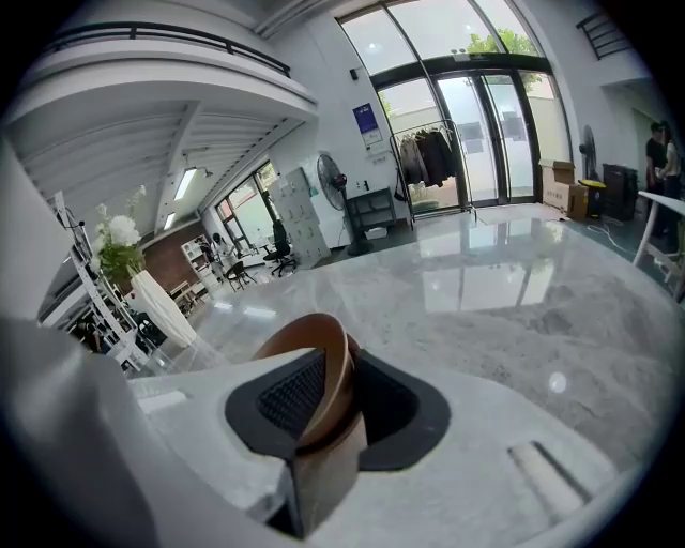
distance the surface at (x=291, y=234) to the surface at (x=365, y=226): 1.6 m
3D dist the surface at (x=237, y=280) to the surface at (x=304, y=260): 1.9 m
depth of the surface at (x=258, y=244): 4.2 m
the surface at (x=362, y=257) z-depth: 0.4 m
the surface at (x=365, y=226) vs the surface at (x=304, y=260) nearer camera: The surface at (x=365, y=226)
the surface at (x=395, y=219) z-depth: 2.6 m
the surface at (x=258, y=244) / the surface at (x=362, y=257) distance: 4.4 m
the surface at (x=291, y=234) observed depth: 3.4 m
